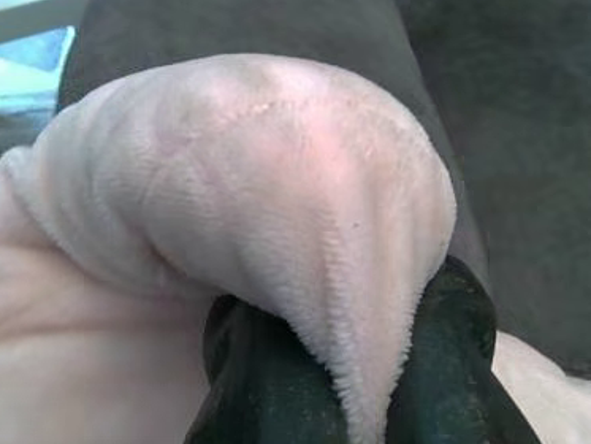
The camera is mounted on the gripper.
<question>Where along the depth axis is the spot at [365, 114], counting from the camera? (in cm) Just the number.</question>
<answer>7.1</answer>
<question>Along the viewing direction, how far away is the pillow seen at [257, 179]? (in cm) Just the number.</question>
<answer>6.5</answer>
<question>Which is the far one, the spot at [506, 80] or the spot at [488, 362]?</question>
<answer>spot at [506, 80]</answer>
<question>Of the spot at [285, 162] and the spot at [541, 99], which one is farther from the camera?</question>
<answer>spot at [541, 99]</answer>
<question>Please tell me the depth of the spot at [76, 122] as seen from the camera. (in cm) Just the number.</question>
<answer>10.4</answer>
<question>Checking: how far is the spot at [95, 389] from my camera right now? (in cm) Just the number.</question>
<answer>11.5</answer>
